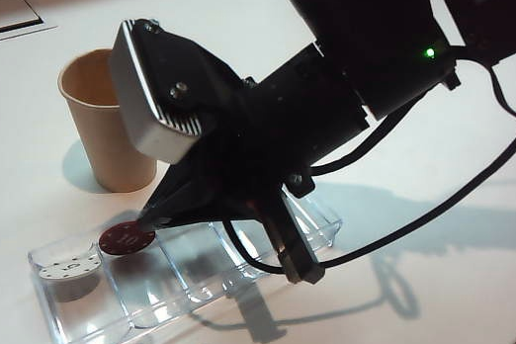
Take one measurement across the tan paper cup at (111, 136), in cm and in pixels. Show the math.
Physical size ≈ 10.9 cm
Edge pixels: (80, 56), (133, 191)
Size in the image = sqrt((133 - 80)^2 + (191 - 56)^2) = 145 px
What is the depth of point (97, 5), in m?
0.59
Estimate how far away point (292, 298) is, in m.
0.30
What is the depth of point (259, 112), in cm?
23.9
